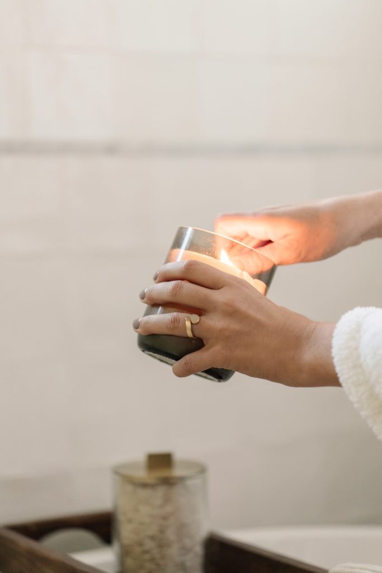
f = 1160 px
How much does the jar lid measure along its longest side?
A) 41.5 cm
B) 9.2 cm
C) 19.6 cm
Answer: B
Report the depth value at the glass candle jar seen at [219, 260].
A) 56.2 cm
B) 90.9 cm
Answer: B
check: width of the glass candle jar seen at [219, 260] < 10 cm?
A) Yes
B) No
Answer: A
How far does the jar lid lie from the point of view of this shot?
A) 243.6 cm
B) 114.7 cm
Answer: B
